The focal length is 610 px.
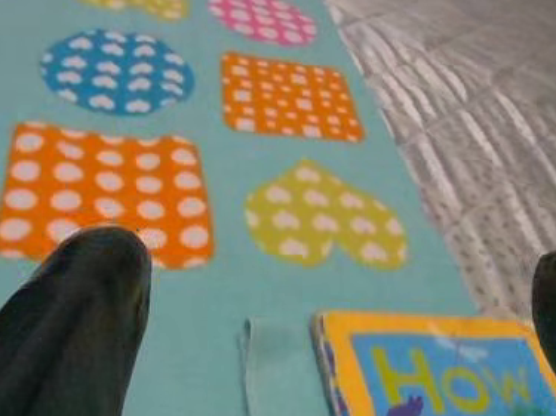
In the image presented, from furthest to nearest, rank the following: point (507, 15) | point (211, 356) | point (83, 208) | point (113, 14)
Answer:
point (507, 15) > point (113, 14) > point (83, 208) > point (211, 356)

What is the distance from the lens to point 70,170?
1.362 ft

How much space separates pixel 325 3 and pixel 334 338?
0.540 metres

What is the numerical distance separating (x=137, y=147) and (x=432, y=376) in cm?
26.4

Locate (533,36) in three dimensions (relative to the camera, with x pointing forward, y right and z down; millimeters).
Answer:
(901, 385, -259)

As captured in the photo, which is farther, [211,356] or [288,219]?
[288,219]

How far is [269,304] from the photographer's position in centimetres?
36.5

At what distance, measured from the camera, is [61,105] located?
470 millimetres

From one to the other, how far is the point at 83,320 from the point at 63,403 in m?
0.010

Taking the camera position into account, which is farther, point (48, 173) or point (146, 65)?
point (146, 65)

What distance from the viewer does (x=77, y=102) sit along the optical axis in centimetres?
47.7

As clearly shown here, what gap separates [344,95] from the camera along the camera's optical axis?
23.57 inches

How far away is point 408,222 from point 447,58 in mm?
358

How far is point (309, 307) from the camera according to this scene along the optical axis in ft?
1.217

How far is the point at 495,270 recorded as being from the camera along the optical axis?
455 millimetres

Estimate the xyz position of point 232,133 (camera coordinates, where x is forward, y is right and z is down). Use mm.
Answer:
(498, -37, -60)

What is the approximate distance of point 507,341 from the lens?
1.246ft

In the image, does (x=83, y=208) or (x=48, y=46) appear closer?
(x=83, y=208)

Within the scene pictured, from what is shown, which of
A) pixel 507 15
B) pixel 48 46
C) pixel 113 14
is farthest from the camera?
pixel 507 15

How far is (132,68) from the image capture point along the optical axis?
53.3 centimetres

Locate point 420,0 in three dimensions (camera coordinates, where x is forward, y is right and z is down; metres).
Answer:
(0.881, 0.208, -0.302)

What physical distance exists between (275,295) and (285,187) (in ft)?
0.374

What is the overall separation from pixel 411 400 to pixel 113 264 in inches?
10.80
